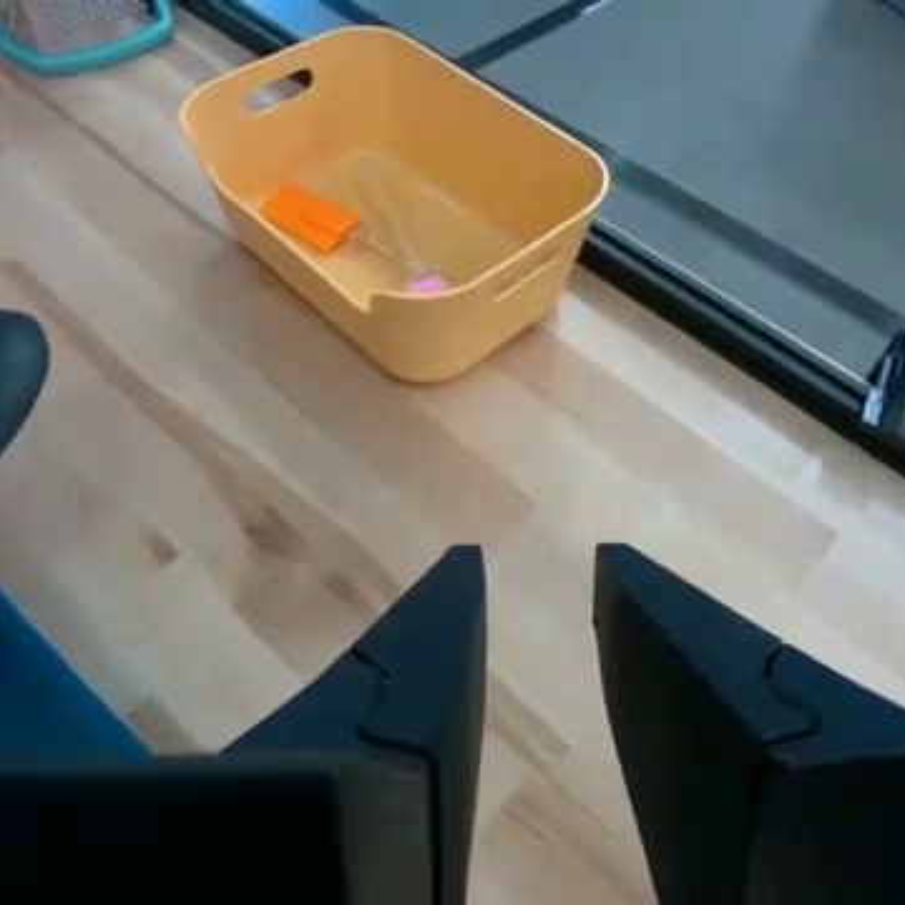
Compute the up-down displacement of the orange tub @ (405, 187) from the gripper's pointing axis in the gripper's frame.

28 millimetres up

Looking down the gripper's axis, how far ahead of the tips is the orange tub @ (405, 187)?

432 millimetres

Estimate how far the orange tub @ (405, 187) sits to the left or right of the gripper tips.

54 millimetres to the left

